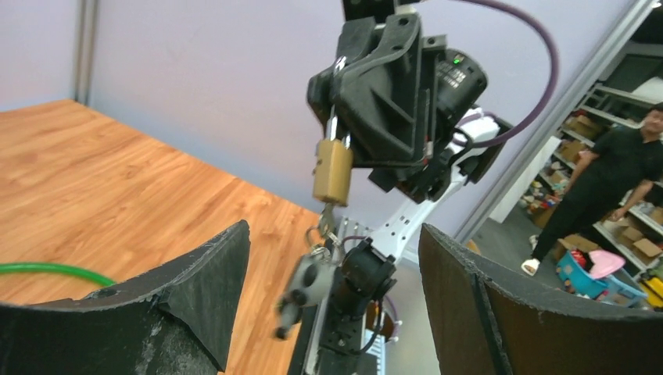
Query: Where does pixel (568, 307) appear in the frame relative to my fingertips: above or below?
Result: Below
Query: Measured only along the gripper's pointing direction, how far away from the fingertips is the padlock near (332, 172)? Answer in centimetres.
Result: 1.7 cm
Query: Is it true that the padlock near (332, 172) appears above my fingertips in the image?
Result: Yes
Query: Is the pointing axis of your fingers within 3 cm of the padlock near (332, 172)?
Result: Yes
